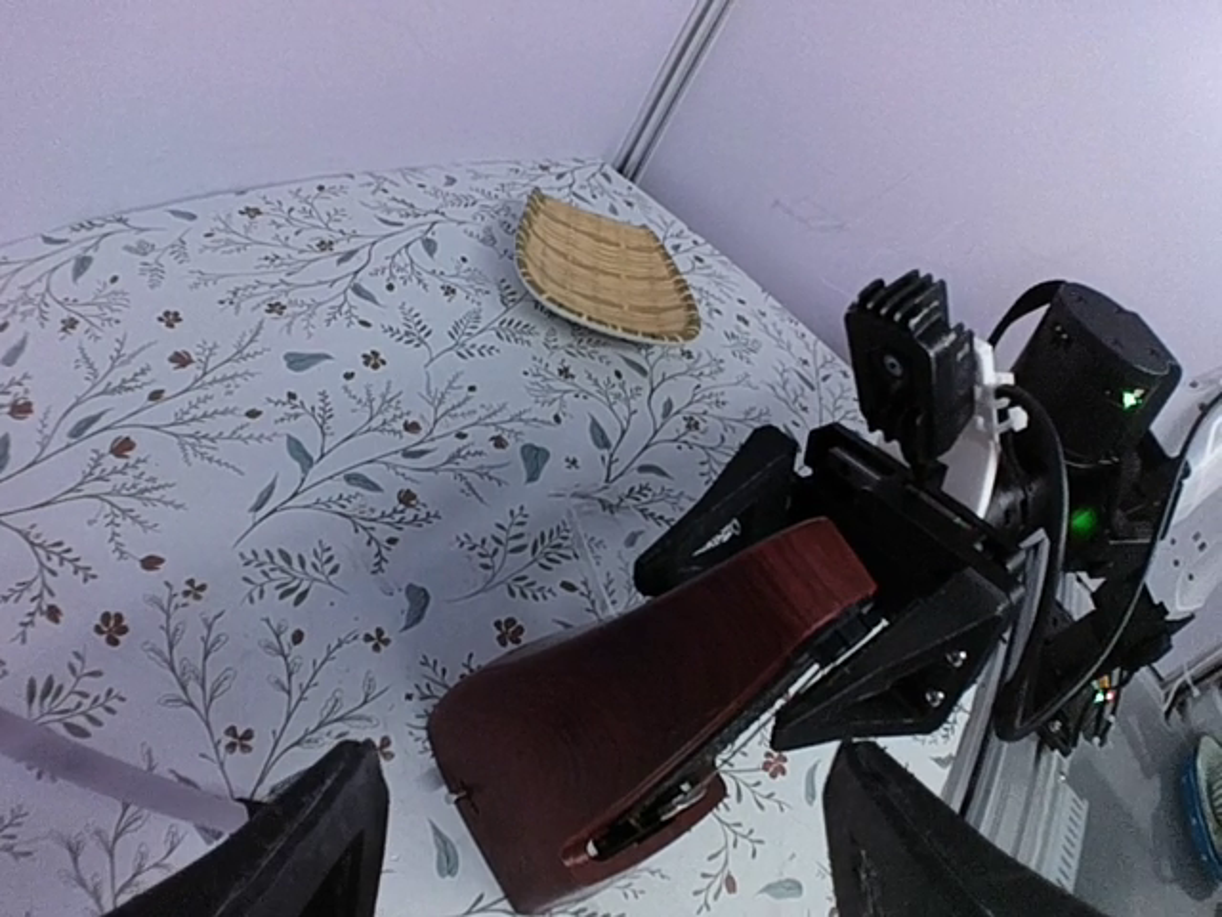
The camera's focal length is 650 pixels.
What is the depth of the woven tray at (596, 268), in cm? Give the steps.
Actual size ≈ 16.5 cm
Opposite edges: (518, 243), (696, 305)
Size in pixels = √((696 − 518)² + (305 − 243)²) = 188 px
Distance from the camera = focal length × actual size / size in pixels = 650 × 16.5 / 188 = 57.0 cm
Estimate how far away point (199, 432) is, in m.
0.31
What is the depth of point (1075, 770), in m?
0.42
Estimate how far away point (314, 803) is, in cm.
7.1
